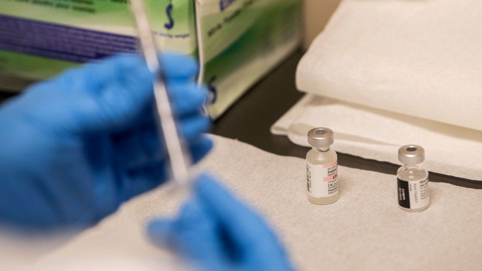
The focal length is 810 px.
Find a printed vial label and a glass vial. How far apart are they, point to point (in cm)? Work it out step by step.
Printed vial label: at (322, 179), depth: about 41.2 cm
Glass vial: at (321, 168), depth: about 40.9 cm
Difference across the image: about 0.6 cm
Depth difference = 41.2 - 40.9 = 0.3 cm
Straight-line distance = sqrt(difference across the image^2 + depth difference^2) = sqrt(0.6^2 + 0.3^2) = 0.7 cm
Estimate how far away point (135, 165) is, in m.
0.37
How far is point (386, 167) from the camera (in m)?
0.45
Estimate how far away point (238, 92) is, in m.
0.53
